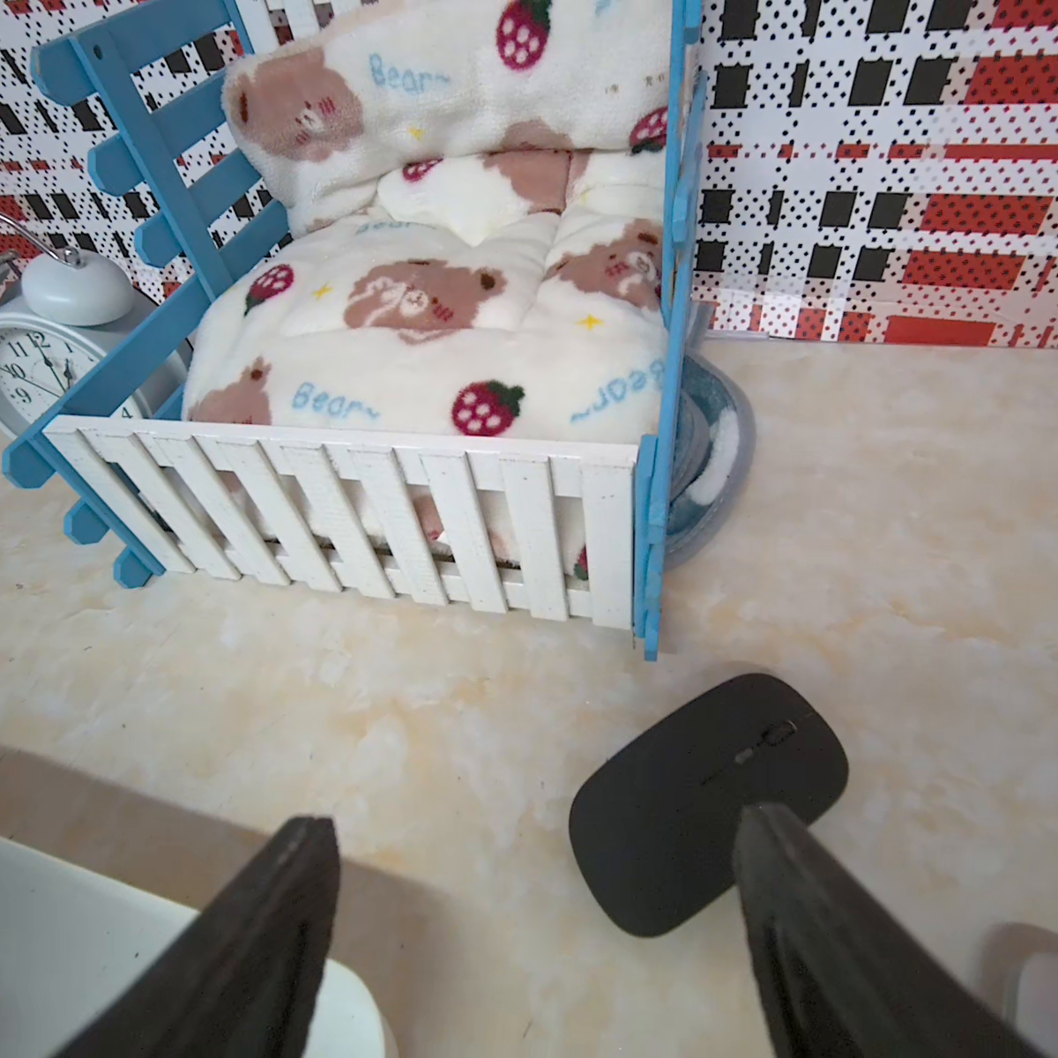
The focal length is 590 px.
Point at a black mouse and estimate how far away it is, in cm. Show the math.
Location: (744, 747)
Opposite edges: (589, 887), (812, 709)
Apparent span = √((812 − 589)² + (887 − 709)²) = 285 px
Actual span ≈ 11.2 cm
Depth = focal length × actual span / apparent span = 590 × 11.2 / 285 = 23.2 cm
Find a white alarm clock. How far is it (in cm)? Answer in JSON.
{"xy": [74, 306], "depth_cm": 31.3}
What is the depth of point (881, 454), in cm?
34.9
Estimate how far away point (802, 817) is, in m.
0.221
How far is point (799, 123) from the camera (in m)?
0.374
